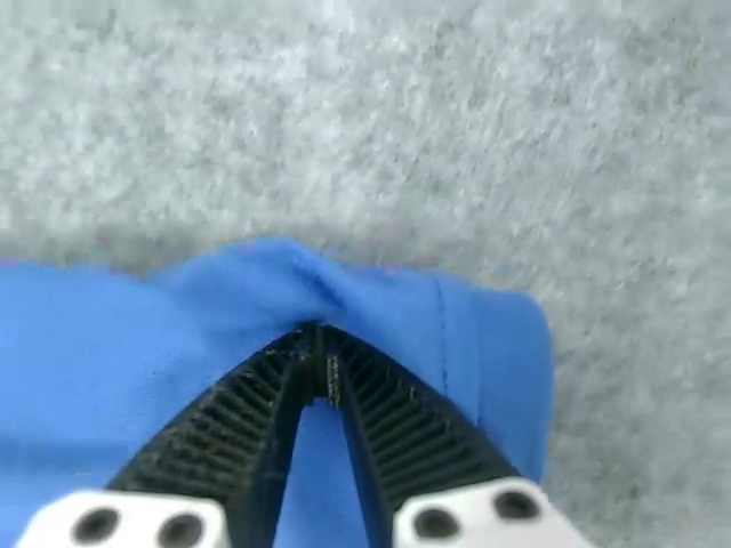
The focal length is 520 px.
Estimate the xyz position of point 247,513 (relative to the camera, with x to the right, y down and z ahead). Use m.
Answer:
(-0.017, 0.038, 0.080)

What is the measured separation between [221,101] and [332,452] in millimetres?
87

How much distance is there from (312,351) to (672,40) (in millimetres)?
105

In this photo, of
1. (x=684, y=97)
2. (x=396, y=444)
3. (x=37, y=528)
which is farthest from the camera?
(x=684, y=97)

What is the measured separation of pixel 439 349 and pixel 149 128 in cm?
8.1

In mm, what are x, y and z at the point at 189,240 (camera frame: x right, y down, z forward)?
(-38, -6, 117)

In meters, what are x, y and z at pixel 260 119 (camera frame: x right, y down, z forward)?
(-0.021, -0.032, 0.113)

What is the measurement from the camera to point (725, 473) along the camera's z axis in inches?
5.31

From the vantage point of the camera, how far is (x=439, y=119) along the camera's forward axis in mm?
114

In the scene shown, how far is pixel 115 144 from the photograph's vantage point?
0.370 ft

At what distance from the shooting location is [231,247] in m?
0.12

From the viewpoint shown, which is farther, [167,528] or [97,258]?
[97,258]

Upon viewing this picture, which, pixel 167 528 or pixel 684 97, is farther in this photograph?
pixel 684 97

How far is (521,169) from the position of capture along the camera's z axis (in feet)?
0.39

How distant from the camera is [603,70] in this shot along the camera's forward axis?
0.11 m

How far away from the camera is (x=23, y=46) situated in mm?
108

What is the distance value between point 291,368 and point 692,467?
0.11 m

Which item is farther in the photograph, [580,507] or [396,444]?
[580,507]

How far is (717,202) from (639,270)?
2.3cm

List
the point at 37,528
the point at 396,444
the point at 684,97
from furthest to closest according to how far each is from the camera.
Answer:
the point at 684,97 → the point at 396,444 → the point at 37,528

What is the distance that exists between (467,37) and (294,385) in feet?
0.27

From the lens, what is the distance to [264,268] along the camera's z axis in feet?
0.39

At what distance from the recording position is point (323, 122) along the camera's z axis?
11.3cm
